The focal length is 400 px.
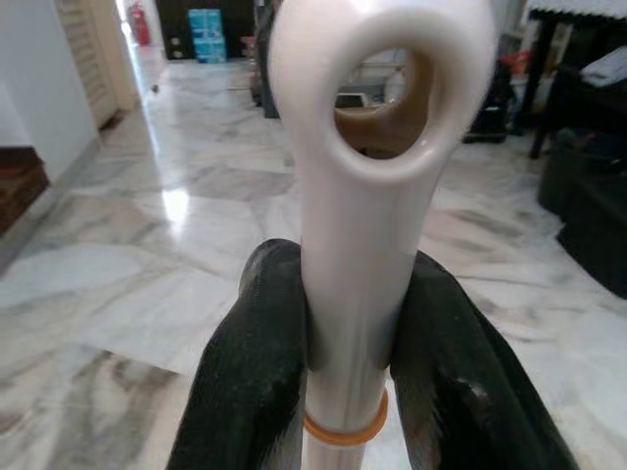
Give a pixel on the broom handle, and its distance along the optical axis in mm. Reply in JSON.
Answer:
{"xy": [376, 197], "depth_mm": 63}

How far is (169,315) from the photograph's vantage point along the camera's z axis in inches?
43.34

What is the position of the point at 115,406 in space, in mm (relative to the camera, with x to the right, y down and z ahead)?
(-452, 389, 883)

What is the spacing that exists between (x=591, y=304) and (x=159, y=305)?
4.048ft

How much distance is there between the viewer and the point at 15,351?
1.002 m

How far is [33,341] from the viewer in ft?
3.373

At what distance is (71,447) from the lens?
0.816 meters

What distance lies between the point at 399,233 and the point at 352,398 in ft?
0.141

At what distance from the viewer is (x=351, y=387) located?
8.6cm

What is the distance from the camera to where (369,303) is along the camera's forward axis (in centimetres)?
7.2

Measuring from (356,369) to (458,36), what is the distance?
67 millimetres

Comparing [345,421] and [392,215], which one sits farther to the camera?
[345,421]

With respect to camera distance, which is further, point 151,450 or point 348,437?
point 151,450

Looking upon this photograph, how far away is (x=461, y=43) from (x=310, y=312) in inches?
2.23

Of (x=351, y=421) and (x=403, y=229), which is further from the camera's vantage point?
(x=351, y=421)

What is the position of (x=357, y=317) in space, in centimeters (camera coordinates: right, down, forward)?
(0.7, 1.6, 7.3)

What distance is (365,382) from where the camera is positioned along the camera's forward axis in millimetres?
87

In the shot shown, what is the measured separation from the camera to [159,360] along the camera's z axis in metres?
0.977
